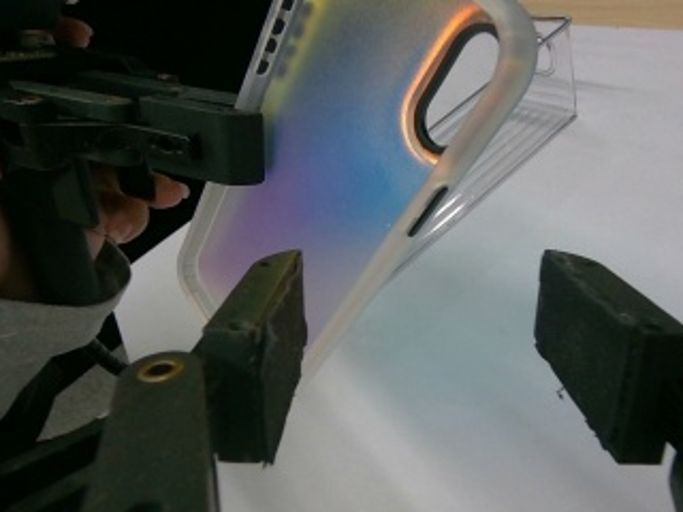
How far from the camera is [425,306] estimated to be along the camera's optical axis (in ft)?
0.912

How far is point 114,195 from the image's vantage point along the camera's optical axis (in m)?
0.220

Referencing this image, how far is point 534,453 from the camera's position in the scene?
0.642ft

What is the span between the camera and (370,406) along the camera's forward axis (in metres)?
0.249

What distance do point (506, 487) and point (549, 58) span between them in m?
0.288

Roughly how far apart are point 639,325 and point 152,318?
0.387 metres

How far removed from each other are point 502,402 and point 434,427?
3.6cm

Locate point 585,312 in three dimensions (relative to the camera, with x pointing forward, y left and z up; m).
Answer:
(0.081, -0.045, -0.010)

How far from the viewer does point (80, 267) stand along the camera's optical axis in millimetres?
216

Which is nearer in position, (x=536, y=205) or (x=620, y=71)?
(x=536, y=205)

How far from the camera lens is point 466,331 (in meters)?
0.253

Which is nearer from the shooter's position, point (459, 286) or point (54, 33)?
point (54, 33)

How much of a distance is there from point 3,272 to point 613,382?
230 mm

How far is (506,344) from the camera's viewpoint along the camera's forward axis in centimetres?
23.7

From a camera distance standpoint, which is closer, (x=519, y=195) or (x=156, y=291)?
(x=519, y=195)

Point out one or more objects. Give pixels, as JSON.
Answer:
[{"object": "package", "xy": [534, 97]}, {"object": "case", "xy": [357, 182]}]

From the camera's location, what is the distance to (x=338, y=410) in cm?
25.7

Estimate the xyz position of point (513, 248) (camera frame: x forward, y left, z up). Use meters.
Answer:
(0.278, -0.106, 0.005)
